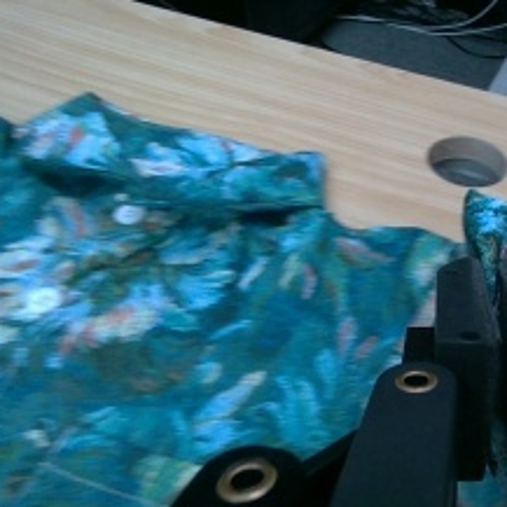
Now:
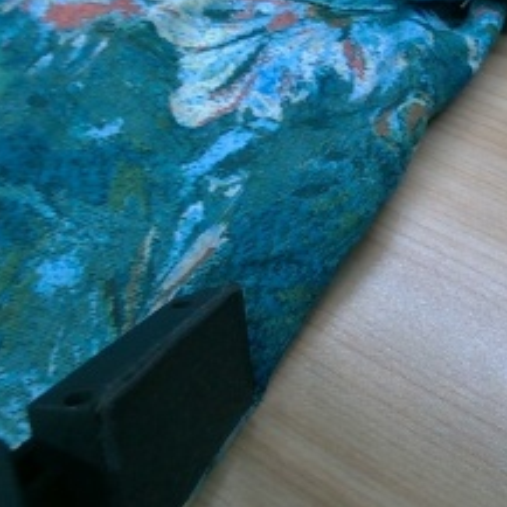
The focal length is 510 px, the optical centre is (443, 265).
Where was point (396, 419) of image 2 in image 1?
out of view
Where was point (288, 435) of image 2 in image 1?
out of view
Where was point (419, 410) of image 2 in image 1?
out of view
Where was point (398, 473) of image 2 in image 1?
out of view
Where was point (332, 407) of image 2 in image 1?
out of view
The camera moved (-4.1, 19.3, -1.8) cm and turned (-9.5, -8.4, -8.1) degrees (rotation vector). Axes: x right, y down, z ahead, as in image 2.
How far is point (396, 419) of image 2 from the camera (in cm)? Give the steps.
Match in image 1: out of view, so can't triangulate
Estimated depth ≈ 9.9 cm
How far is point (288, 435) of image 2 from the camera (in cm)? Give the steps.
Match in image 1: out of view, so can't triangulate
Estimated depth ≈ 9.6 cm
